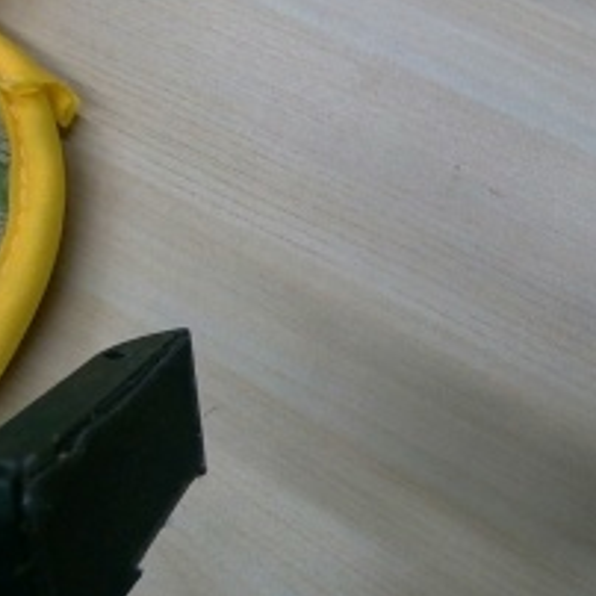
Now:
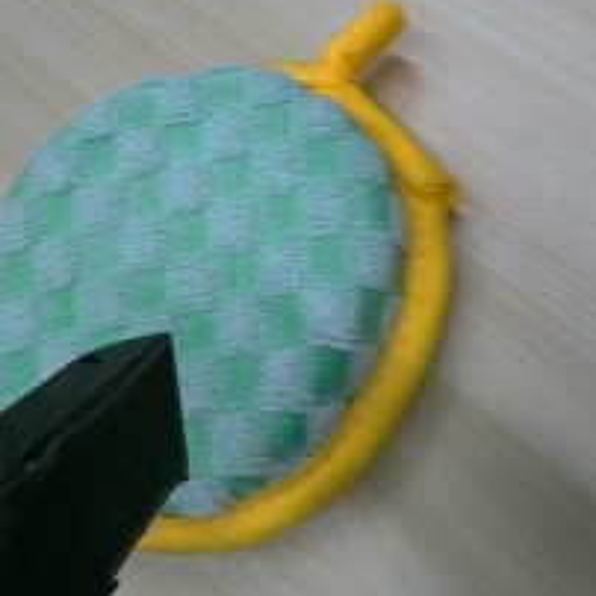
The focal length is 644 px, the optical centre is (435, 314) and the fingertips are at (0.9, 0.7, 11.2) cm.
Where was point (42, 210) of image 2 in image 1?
out of view
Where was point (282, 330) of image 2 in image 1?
out of view
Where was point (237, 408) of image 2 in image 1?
out of view
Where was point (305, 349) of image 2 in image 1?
out of view
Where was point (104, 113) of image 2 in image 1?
out of view
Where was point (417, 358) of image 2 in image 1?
[31, 270]
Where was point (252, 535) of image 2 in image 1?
out of view
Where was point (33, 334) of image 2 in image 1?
out of view
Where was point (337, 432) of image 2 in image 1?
out of view
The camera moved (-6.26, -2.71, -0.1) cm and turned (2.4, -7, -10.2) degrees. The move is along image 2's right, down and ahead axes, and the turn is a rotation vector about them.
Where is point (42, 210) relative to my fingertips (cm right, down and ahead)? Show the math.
Match in image 1: out of view, so can't triangulate
Estimated depth ≈ 15.3 cm
Right of the camera = (x - centre x) × depth / focal length = (42 - 435) × 15.3 / 644 = -9.3 cm
Down from the camera = (y - centre y) × depth / focal length = (210 - 314) × 15.3 / 644 = -2.5 cm
Offset = (right, down, depth) - fingertips = (-9.3, -2.5, 15.3) - (0.9, 0.7, 11.2) = (-10.2, -3.2, 4.1) cm
Would closing now pinch that exact spot? no
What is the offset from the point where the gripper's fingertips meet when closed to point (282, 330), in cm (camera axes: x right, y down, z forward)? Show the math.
Match in image 1: out of view, so can't triangulate
Estimated depth ≈ 13.4 cm
Right of the camera = (x - centre x) × depth / focal length = (282 - 435) × 13.4 / 644 = -3.2 cm
Down from the camera = (y - centre y) × depth / focal length = (330 - 314) × 13.4 / 644 = 0.3 cm
Offset = (right, down, depth) - fingertips = (-3.2, 0.3, 13.4) - (0.9, 0.7, 11.2) = (-4.1, -0.4, 2.2) cm
Would closing now pinch that exact spot? no
